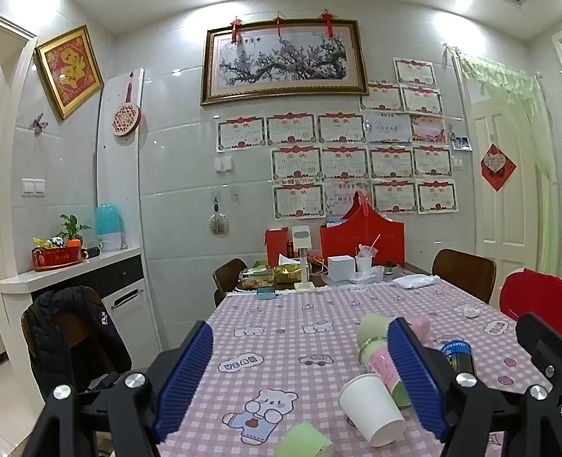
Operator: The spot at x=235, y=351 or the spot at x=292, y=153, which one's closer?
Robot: the spot at x=235, y=351
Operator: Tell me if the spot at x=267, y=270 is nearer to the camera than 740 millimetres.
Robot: no
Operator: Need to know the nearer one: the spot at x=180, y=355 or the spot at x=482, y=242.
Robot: the spot at x=180, y=355
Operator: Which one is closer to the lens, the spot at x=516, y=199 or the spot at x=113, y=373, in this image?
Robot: the spot at x=113, y=373
